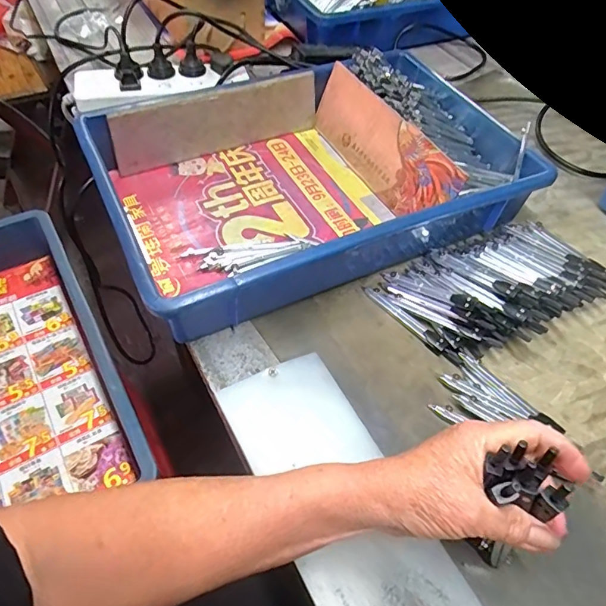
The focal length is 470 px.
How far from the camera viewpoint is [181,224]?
49.4 centimetres

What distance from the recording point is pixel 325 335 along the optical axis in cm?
42.7

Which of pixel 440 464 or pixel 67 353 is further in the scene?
pixel 67 353

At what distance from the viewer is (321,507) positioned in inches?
10.53

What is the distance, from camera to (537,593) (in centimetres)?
31.6

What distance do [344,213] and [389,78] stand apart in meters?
0.162

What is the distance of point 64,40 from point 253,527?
0.739 m

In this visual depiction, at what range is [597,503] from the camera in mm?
354

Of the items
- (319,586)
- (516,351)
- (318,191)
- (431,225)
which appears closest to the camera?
(319,586)

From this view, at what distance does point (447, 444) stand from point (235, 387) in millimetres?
180

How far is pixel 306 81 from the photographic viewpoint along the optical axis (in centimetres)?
56.0

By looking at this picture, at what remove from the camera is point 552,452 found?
0.257 metres

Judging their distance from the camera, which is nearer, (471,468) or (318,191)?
(471,468)

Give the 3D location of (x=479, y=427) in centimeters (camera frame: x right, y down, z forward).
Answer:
(10.2, 7.2, 27.4)

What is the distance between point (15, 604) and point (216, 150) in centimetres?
47.6

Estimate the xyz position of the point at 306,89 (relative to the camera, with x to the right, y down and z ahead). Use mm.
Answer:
(5, -258, 571)

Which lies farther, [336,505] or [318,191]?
[318,191]

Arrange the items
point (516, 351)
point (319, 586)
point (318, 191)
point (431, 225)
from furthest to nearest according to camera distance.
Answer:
point (318, 191)
point (431, 225)
point (516, 351)
point (319, 586)

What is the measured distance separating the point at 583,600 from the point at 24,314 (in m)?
0.652

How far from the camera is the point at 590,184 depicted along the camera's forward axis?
584 millimetres

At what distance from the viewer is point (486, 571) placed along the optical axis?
0.323 m

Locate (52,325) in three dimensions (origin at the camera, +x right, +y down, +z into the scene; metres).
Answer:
(-0.322, 0.029, 0.609)

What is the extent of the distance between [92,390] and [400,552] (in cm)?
40.0
